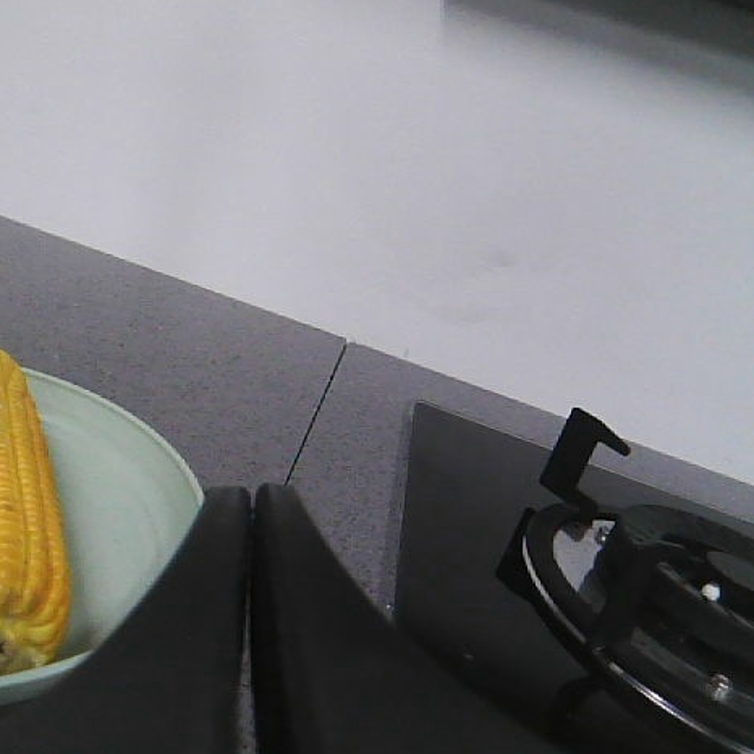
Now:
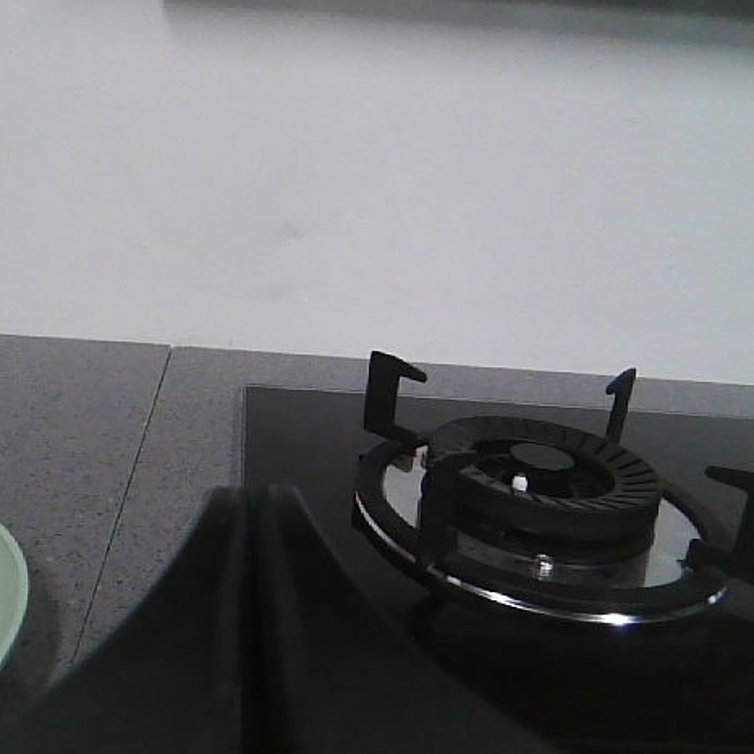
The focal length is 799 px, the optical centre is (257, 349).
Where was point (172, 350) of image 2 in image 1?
[347, 344]
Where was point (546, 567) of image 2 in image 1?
[723, 689]
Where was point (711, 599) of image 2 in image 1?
out of view
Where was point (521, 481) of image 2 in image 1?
[714, 591]
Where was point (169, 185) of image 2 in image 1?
[394, 183]
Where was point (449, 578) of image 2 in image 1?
[611, 665]
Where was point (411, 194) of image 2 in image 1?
[645, 256]
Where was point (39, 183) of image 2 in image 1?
[271, 151]
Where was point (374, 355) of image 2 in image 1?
[575, 412]
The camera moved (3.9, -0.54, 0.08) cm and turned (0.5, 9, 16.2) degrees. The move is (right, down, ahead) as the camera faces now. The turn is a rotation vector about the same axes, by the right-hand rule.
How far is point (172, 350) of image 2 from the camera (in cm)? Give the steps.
In image 1: (347, 344)
Lens distortion: small
Corrected for the turn = (347, 344) rotated by (-0.5, -9, -16.2) degrees = (219, 344)
Disparity in x = 219 - 172 = 47 px
Pixels from centre = 219 - 257 = -38 px
Depth = (focal length * move right - pixels from centre * move ahead) / disparity = (799 * 3.9 - (-38) * 0.08) / 47 = (3116.1 - (-3.04)) / 47 = 3119.14 / 47 = 66.4 cm
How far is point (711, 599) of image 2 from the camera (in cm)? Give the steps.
In image 1: out of view, so can't triangulate
Depth ~ 34.4 cm
